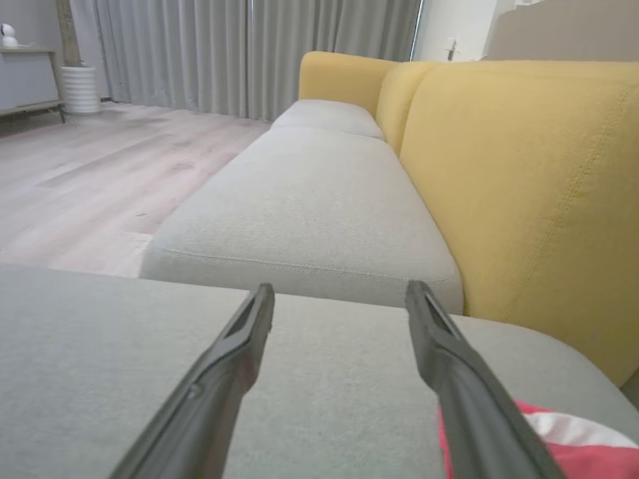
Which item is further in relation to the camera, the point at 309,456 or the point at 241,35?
the point at 241,35

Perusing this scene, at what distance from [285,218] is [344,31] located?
321.2cm

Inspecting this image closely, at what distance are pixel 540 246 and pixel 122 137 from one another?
8.787ft

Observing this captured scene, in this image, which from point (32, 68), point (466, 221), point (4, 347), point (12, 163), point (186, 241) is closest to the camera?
point (4, 347)

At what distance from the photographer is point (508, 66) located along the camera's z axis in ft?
2.281

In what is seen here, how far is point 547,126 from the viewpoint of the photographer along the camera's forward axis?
17.73 inches

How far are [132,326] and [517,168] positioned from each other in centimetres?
55.0

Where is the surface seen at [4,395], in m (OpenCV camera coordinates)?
(-0.232, 0.114, 0.232)

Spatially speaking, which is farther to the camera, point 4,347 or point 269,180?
point 269,180

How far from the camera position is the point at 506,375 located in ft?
1.001

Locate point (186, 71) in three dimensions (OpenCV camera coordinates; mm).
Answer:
(-1316, -1666, 3428)

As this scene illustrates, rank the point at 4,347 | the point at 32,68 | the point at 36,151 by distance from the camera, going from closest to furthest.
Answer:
the point at 4,347 < the point at 36,151 < the point at 32,68

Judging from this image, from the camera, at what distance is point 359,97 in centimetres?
252.9

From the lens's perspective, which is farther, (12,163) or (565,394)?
(12,163)

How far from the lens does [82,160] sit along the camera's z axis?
187.4 cm

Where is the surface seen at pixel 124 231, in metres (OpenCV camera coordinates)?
(-0.720, -0.029, 1.241)

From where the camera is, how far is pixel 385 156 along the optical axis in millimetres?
1169

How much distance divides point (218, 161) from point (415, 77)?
4.101 feet

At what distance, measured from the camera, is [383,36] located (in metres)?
3.175

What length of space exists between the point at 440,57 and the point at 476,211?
1.986m

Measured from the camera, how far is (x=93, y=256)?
1.084 metres

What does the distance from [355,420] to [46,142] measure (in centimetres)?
263.5

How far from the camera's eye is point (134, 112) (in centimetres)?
320.2
